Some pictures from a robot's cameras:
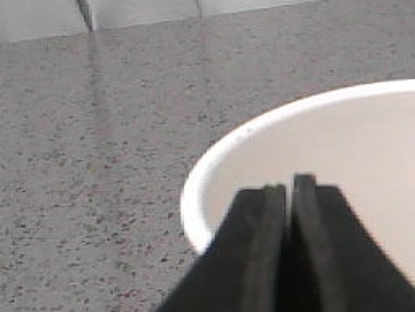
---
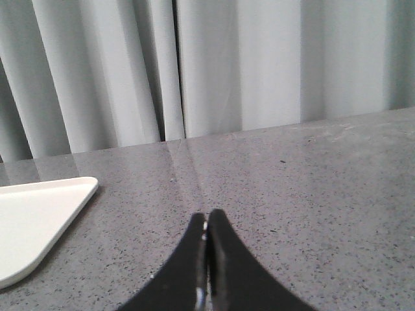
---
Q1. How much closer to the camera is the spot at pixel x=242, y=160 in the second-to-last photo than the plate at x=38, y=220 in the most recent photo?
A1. 19.7 cm

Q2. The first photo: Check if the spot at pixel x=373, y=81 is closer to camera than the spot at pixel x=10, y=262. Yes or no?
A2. no

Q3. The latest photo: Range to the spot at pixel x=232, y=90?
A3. 66.8 cm

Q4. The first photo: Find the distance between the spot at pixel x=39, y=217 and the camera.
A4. 37.3 cm

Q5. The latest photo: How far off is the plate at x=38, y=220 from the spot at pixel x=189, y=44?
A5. 38.6 cm

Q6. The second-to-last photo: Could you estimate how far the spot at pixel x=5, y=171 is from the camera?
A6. 42.8 cm

